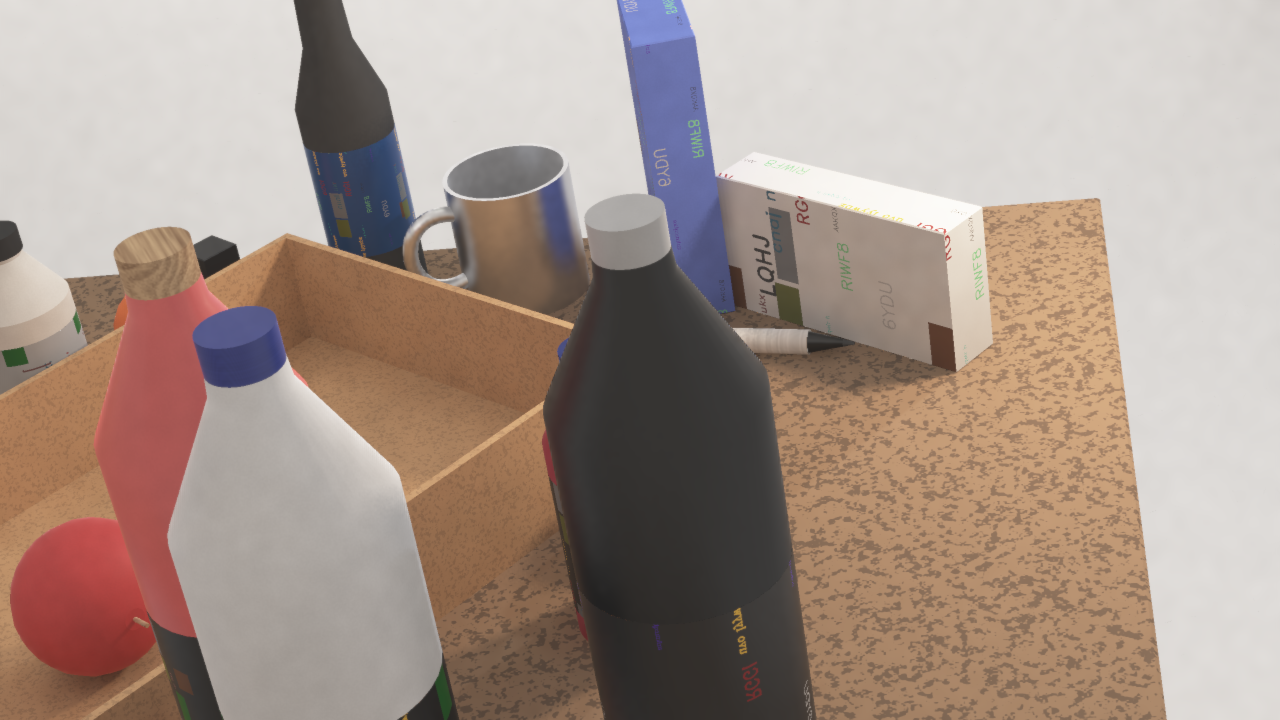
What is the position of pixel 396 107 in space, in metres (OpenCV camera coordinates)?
(-0.394, -0.409, 3.563)

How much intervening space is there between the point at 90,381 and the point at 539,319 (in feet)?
0.906

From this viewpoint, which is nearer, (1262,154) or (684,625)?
(684,625)

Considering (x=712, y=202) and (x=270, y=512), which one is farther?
(x=712, y=202)

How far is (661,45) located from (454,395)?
0.801ft

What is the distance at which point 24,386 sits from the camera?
1268 millimetres

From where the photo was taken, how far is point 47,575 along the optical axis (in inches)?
43.00

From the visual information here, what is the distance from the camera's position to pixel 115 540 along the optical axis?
43.59 inches

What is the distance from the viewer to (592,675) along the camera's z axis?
1.080 m

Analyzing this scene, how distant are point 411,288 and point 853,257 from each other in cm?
26.4

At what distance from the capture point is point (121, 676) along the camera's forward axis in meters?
1.133

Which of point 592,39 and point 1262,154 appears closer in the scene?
point 1262,154

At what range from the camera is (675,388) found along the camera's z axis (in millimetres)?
809

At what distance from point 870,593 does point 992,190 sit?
1958mm

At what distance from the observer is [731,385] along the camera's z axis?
82.0 cm

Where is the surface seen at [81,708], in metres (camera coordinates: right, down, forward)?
(-0.283, 0.176, 1.114)

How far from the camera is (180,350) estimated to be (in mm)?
845
